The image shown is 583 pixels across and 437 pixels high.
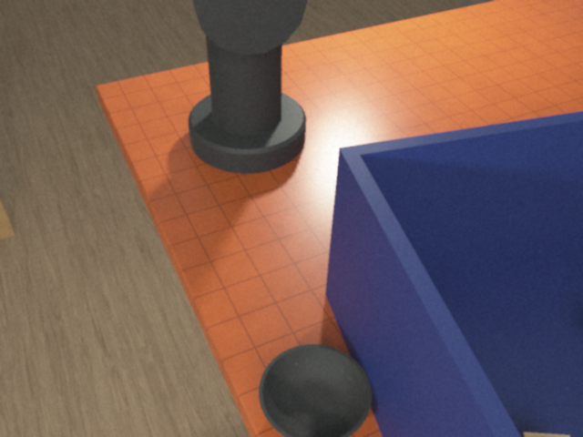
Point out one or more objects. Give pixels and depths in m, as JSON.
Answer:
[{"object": "bowl", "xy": [314, 392], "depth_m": 0.486}]

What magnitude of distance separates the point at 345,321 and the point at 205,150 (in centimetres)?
27.6

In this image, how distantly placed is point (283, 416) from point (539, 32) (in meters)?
0.777

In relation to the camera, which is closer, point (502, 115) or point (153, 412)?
point (502, 115)

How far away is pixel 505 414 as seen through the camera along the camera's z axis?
0.966 feet

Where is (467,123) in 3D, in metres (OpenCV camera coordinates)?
(0.225, -0.121, 0.772)

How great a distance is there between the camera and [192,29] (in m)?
2.662

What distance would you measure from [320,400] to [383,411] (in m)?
0.056

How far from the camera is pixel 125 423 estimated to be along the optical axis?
1.321 metres

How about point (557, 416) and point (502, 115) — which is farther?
point (502, 115)

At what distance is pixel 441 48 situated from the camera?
35.98 inches

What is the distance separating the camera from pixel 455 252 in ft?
1.820

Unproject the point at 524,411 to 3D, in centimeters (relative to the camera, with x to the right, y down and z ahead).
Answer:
(18.4, 15.3, 47.9)

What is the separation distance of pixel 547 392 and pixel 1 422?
3.989 ft

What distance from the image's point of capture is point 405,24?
0.971 meters

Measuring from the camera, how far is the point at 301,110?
0.723 m

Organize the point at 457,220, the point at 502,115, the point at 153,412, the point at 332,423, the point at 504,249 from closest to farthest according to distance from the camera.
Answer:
the point at 332,423
the point at 457,220
the point at 504,249
the point at 502,115
the point at 153,412

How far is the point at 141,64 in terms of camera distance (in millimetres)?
2437
